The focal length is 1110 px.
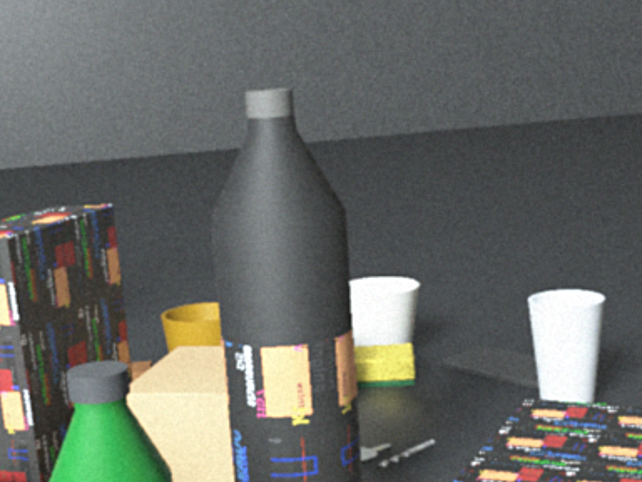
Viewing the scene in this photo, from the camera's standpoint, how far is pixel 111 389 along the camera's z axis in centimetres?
53.0

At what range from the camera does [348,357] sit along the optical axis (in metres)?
0.719

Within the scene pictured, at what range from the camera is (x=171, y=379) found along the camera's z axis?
0.874m

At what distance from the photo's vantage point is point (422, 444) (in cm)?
92.7

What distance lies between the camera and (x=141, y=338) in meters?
1.370

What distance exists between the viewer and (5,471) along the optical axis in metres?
0.840

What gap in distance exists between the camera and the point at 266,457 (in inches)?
27.89
